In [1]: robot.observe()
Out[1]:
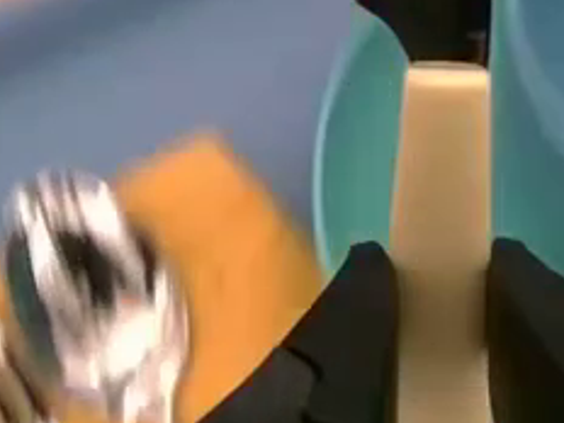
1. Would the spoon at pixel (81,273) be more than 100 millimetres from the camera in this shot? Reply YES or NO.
YES
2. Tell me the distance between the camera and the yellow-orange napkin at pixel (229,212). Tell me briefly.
The yellow-orange napkin at pixel (229,212) sits about 242 millimetres away.
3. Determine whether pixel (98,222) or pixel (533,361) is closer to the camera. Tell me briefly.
pixel (533,361)
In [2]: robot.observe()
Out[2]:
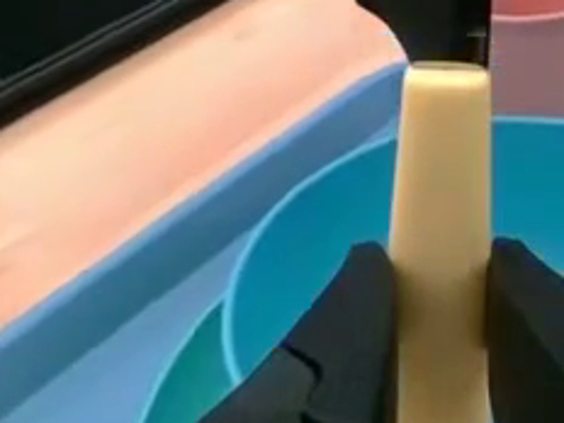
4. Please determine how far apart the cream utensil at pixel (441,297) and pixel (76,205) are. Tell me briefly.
Close to 363 millimetres.
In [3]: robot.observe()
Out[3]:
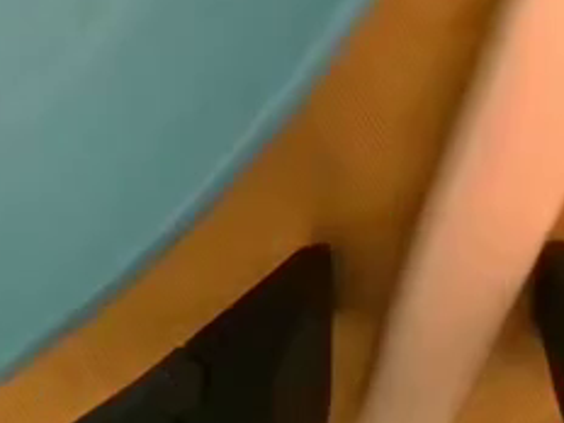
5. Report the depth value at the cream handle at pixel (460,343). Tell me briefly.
Depth: 97 millimetres.
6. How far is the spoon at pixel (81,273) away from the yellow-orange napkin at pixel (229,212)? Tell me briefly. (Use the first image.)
approx 48 millimetres
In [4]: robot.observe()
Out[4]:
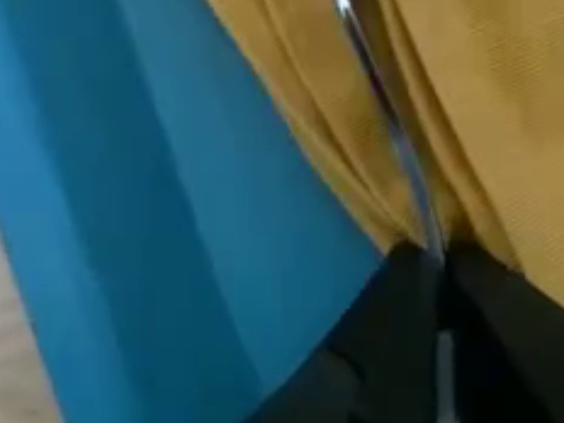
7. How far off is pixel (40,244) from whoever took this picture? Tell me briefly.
Depth: 109 millimetres.
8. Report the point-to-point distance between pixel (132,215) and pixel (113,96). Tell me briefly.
17 millimetres
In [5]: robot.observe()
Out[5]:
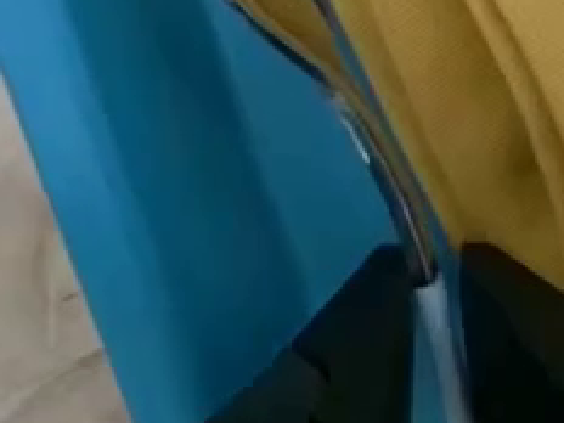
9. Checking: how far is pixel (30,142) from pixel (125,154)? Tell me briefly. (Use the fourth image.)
~13 millimetres
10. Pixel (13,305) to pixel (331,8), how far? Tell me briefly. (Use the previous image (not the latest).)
Around 65 millimetres.
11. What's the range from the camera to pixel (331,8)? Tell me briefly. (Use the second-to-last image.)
Roughly 108 millimetres.
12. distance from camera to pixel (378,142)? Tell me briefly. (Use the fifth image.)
104 millimetres, roughly.
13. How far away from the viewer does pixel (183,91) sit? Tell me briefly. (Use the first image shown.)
I'd estimate 270 millimetres.
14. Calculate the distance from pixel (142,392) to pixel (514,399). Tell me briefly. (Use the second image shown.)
Best guess: 251 millimetres.
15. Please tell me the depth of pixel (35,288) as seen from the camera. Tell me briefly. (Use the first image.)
214 millimetres.
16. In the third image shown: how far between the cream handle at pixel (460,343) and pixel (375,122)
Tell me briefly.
It's about 30 millimetres.
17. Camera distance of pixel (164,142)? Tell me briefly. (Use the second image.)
468 millimetres from the camera.
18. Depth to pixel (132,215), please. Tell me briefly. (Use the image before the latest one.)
I'd say 112 millimetres.
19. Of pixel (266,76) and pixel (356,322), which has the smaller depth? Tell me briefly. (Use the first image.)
The closer one is pixel (356,322).
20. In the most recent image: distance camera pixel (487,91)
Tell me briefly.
Approximately 103 millimetres.
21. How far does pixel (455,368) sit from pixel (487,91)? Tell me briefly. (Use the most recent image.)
I get 37 millimetres.
